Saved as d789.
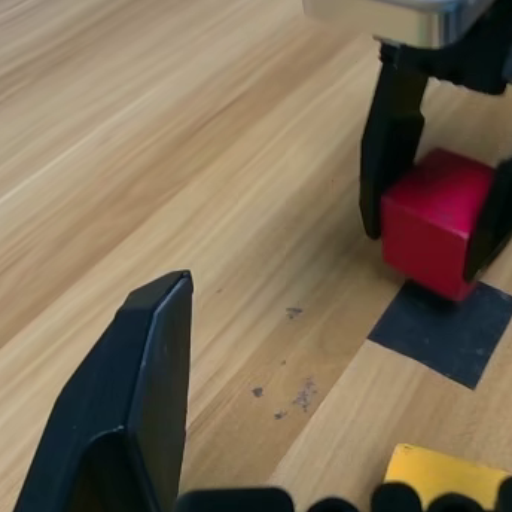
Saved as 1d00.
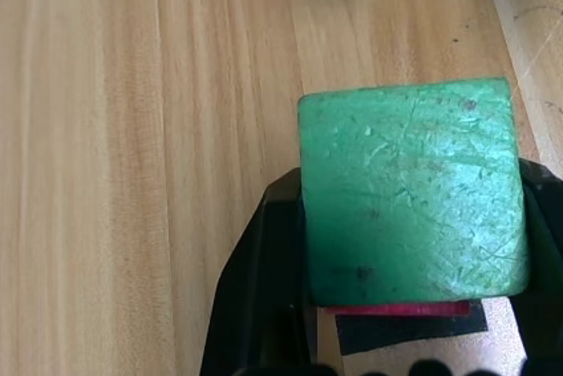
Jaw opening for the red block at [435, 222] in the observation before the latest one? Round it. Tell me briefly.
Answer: Maybe 4 centimeters.
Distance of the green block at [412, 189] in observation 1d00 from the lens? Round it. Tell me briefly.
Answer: Estimated at 10 centimeters.
